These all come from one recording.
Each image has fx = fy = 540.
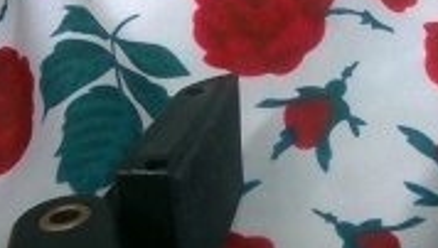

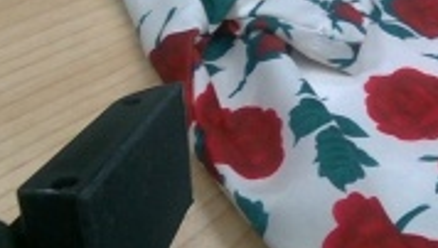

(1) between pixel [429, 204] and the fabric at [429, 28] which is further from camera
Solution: fabric at [429, 28]
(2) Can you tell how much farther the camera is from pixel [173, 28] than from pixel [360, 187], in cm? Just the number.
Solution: 3.0
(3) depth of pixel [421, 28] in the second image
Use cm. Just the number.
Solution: 18.6
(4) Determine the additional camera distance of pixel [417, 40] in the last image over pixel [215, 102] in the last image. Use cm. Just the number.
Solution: 2.8
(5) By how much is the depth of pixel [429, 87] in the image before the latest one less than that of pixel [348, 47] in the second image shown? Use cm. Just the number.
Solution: 5.4
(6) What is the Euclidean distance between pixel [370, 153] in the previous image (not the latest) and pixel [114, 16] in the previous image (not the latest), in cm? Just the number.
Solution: 6.4
